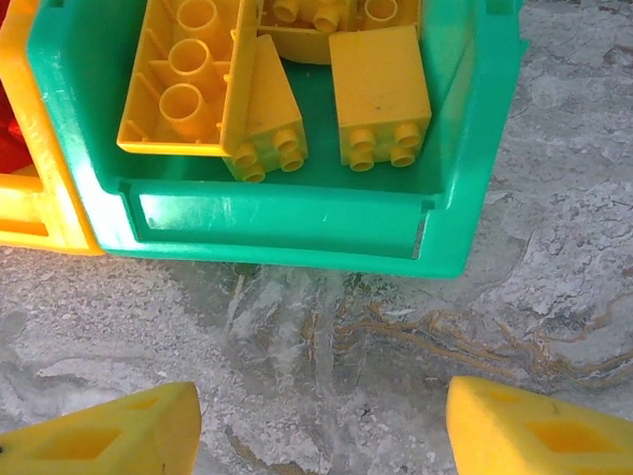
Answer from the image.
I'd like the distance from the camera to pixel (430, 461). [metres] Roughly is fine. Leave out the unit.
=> 0.14
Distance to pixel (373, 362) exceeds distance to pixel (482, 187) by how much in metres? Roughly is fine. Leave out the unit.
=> 0.04
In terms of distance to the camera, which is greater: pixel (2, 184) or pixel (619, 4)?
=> pixel (619, 4)
